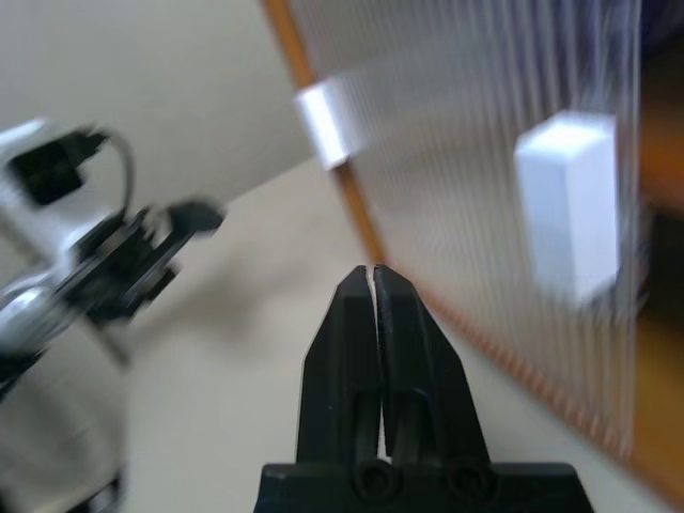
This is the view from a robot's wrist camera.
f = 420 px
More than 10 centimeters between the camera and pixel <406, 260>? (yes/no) yes
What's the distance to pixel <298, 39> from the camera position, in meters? 0.258 meters
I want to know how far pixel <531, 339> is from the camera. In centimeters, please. 22.2 centimeters
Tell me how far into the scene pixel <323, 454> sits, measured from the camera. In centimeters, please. 6.6 centimeters
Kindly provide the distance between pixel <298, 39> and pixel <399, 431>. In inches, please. 9.9 inches
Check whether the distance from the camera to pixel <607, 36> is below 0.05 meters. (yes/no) no
